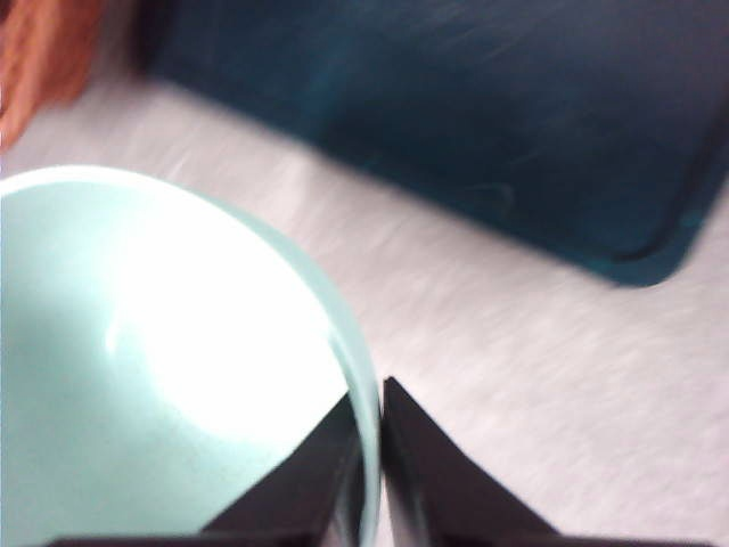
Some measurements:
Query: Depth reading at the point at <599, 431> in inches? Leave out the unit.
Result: 9.4
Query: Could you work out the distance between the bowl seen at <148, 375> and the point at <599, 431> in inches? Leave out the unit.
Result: 7.7
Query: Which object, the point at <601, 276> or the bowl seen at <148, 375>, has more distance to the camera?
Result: point at <601, 276>
